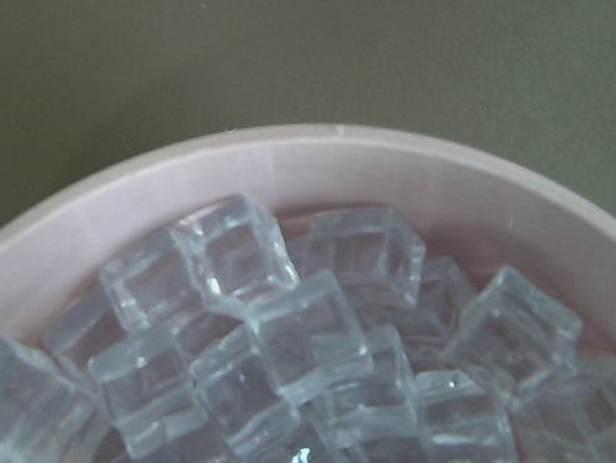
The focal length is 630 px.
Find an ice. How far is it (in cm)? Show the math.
Location: (515, 341)
Edge pixels: (485, 386), (551, 298)
Size in the image = √((551 - 485)² + (386 - 298)²) = 110 px
Physical size ≈ 2.7 cm
Distance from the camera = focal length · physical size / size in the image = 630 · 2.7 / 110 = 15.5 cm
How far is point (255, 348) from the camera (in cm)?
16.3
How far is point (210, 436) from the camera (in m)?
0.166
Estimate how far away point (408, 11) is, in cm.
22.9
